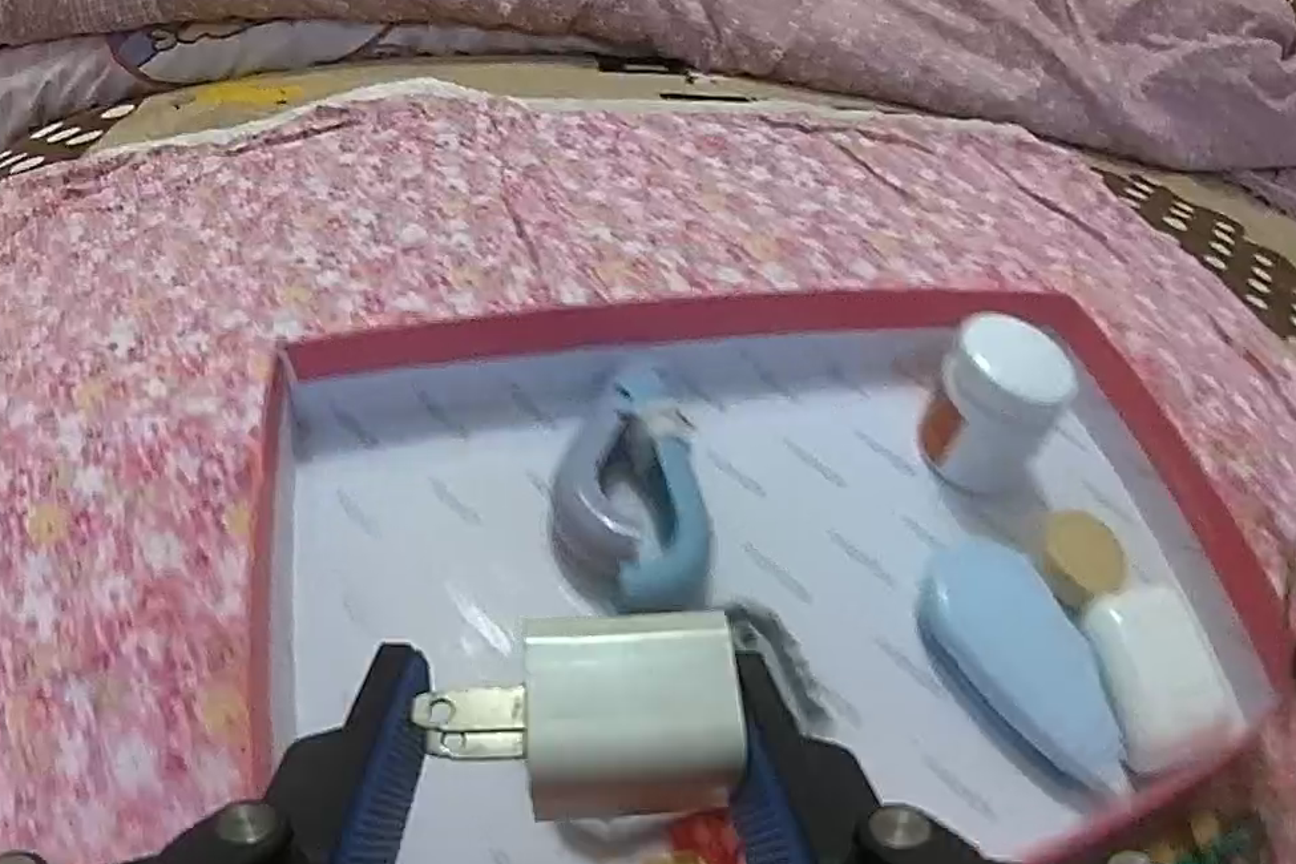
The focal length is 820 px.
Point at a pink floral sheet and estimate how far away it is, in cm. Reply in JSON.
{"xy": [16, 436], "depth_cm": 22.5}
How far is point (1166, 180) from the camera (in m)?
0.57
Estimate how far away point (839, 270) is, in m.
0.33
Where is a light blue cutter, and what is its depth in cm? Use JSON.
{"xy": [651, 569], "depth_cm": 19.1}
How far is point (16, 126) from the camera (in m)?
0.57
